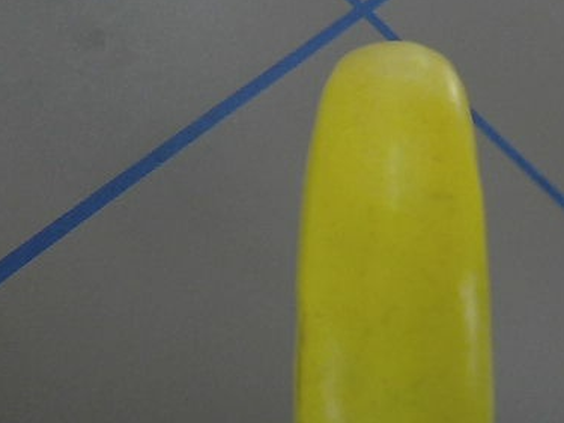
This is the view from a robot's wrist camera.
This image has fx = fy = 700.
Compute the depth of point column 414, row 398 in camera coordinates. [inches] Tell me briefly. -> About 4.9 inches.
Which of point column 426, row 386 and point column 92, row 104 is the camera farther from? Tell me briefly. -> Point column 92, row 104 is further away.
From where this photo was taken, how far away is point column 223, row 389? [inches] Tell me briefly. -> 15.3 inches.
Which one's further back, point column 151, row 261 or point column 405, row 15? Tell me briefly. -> The farther one is point column 405, row 15.
